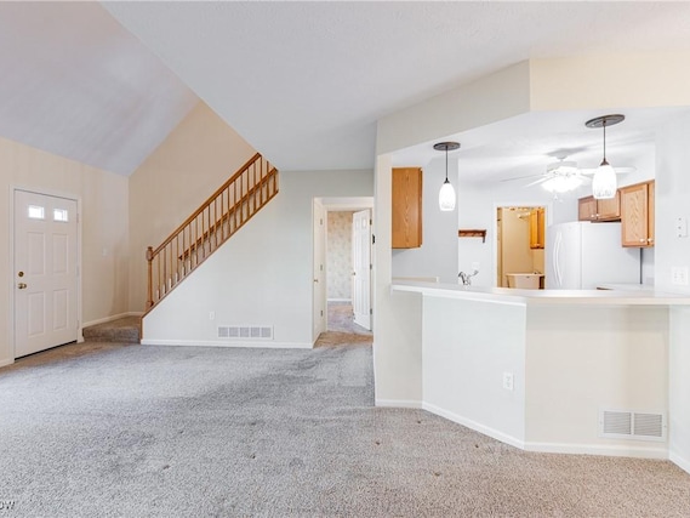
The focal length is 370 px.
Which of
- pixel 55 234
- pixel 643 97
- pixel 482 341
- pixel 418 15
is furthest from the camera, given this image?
pixel 55 234

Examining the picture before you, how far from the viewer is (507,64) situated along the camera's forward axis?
2.22 m

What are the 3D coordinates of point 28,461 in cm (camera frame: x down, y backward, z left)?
(124, -218, 194)

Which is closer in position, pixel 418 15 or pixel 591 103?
pixel 418 15

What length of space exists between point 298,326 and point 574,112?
12.9 feet

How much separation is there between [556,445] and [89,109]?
6042 millimetres

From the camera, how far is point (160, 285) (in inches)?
222

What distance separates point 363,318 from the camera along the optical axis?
21.5ft

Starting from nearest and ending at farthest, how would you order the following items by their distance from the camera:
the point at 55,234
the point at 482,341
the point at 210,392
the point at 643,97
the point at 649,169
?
the point at 643,97 → the point at 482,341 → the point at 210,392 → the point at 649,169 → the point at 55,234

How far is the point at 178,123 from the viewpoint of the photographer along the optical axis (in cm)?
629

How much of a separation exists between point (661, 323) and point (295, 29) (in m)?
2.75

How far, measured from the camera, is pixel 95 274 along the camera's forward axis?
18.3 ft

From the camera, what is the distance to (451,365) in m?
2.88

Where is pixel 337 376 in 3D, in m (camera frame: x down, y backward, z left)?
(1.23, -3.83, 0.08)

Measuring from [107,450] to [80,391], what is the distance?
1.38 m

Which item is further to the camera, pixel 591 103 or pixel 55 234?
pixel 55 234

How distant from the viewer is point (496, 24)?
1.79 m

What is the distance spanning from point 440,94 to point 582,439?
2501 millimetres

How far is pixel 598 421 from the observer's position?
2.40 meters

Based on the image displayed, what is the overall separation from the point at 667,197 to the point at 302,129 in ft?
8.90

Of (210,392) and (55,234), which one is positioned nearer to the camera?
(210,392)

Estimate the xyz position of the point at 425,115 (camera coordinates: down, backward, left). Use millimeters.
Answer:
(-1073, -2761, -596)

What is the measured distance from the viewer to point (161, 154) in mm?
6337
